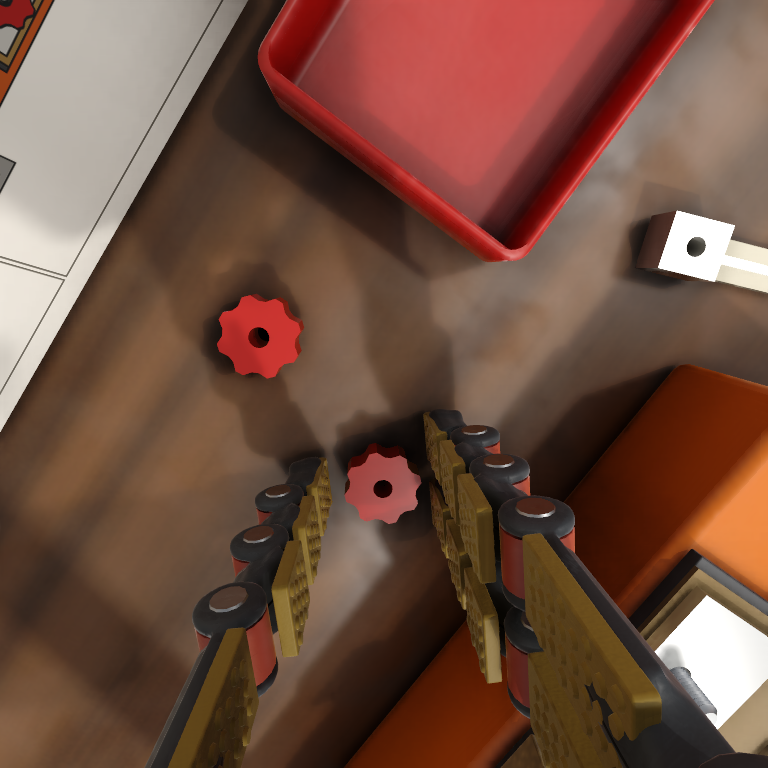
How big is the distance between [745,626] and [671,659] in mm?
21

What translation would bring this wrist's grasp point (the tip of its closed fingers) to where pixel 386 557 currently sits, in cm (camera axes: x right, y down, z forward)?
(0.2, 3.0, 3.0)

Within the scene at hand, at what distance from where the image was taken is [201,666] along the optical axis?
0.086 meters

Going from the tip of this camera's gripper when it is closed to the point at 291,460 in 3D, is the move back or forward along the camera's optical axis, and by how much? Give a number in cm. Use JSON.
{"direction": "forward", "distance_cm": 2.0}

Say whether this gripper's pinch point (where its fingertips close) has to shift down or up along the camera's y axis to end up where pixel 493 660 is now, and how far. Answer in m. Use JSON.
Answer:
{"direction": "down", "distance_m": 0.025}

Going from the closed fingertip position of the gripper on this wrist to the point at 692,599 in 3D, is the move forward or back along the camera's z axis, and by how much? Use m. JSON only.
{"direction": "back", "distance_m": 0.035}

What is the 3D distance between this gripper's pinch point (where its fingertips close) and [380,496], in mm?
9

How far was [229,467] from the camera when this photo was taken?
18.4 cm

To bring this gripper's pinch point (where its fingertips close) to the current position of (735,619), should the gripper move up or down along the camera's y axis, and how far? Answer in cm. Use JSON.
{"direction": "down", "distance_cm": 2.3}

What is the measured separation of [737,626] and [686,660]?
1.6cm

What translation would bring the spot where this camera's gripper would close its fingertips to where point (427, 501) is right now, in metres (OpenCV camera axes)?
(0.018, 0.007, 0.025)

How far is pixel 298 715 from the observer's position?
21.0 centimetres

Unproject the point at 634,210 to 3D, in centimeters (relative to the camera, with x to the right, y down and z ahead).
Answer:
(8.6, -5.9, 16.9)

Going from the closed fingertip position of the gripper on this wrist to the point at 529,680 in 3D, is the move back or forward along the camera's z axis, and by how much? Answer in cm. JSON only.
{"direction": "back", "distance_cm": 6.5}

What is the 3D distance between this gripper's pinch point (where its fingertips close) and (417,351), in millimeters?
53

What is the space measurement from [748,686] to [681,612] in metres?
0.030

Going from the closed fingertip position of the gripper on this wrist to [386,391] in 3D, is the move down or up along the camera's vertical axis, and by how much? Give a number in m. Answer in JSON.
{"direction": "up", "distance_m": 0.035}

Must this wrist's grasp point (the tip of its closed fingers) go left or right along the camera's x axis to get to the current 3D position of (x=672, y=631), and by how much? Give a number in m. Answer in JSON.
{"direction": "right", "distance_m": 0.076}

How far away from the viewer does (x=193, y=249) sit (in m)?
0.166

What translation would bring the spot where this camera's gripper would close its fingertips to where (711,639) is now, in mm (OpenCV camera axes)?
(87, 29, -35)
